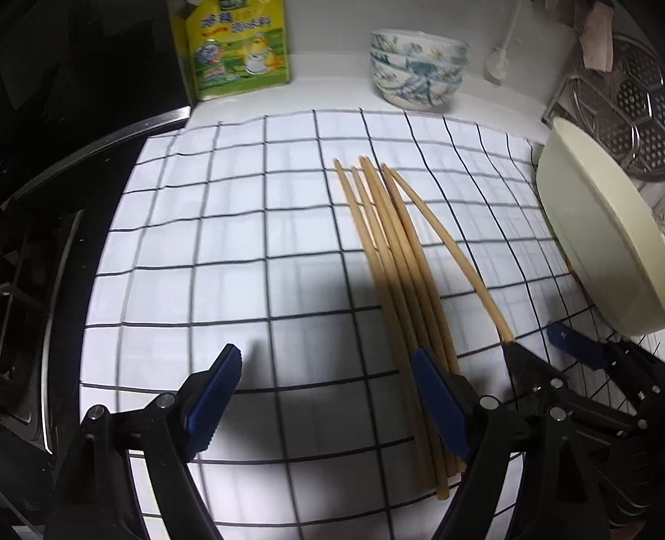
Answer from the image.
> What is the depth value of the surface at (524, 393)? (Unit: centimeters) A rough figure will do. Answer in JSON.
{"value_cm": 13}
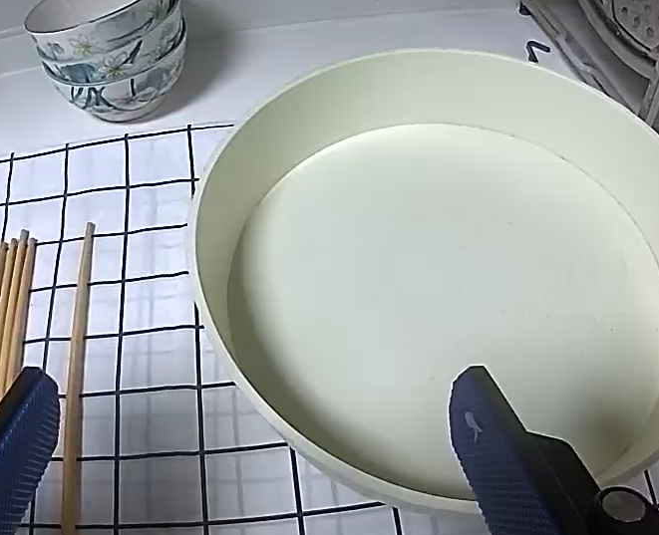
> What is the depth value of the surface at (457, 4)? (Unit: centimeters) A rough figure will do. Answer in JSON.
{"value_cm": 55}
